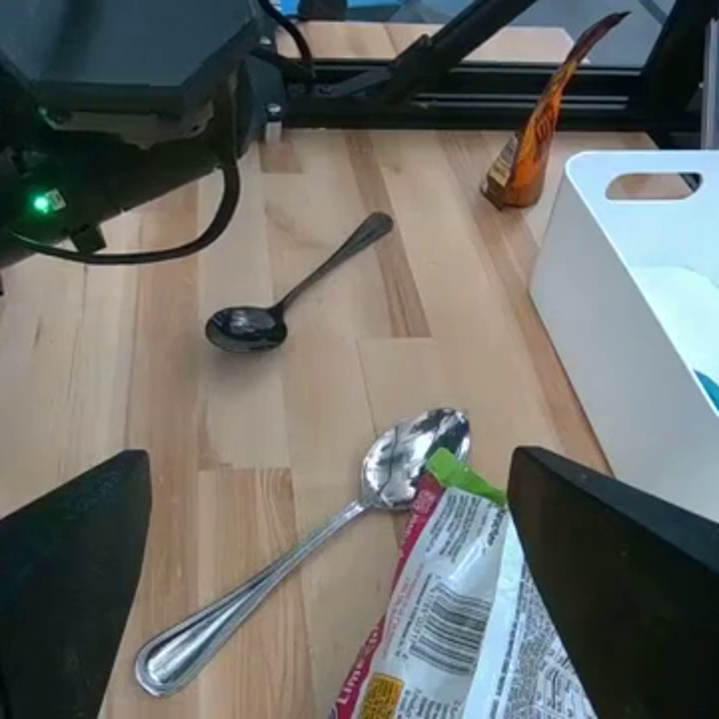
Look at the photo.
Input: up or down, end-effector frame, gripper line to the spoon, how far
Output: Down 110 millimetres
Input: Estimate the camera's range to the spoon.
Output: Approximately 278 millimetres
